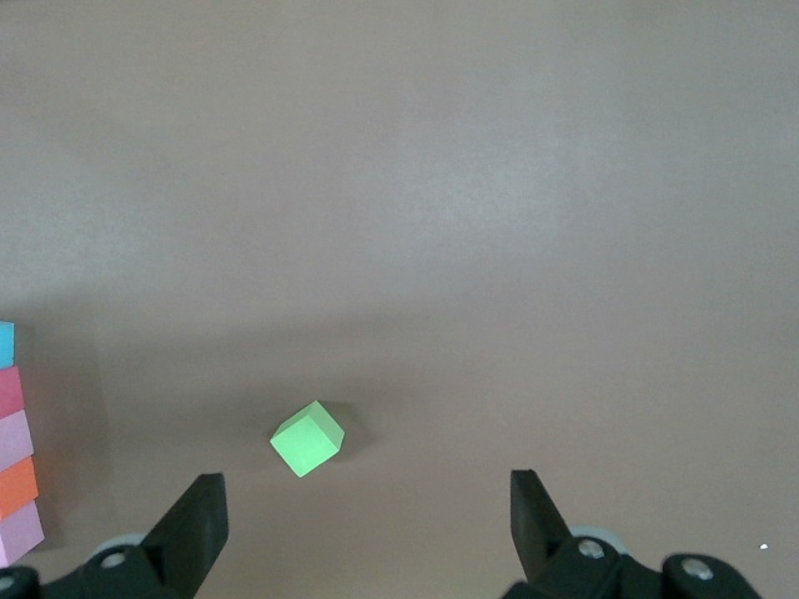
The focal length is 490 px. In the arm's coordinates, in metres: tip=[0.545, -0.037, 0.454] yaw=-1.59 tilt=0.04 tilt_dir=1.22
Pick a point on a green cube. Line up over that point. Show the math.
Green cube: pixel (308, 437)
Where the gripper would land: (405, 311)
Offset right in the image ≈ -0.116 m
Offset up in the image ≈ -0.142 m
Image right, in the arm's axes = (cos(yaw), sin(yaw)) = (cos(-1.59), sin(-1.59)) = (-0.019, -1.000)
Image up, in the arm's axes = (-sin(yaw), cos(yaw)) = (1.000, -0.019)
Move = offset right × image right + offset up × image up = -0.116 × (-0.019, -1.000) + (-0.142) × (1.000, -0.019) = (-0.140, 0.119) m
Target = tip + move = (0.545, -0.037) + (-0.140, 0.119) = (0.405, 0.082) m
Length of the move = √((-0.140)² + 0.119²) = 0.184 m
Lined up to begin with (within 0.02 m)? 0.184 ≥ 0.02, so no
